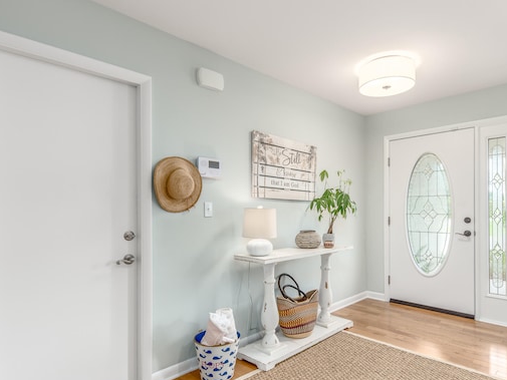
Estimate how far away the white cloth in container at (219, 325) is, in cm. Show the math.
Edges: (219, 308), (219, 345)
Physical size ≈ 24.8 cm
Size in pixels = 345 − 308 = 37 px
Focal length ≈ 320 px
Distance from the camera = focal length × physical size / size in pixels = 320 × 24.8 / 37 = 214.5 cm
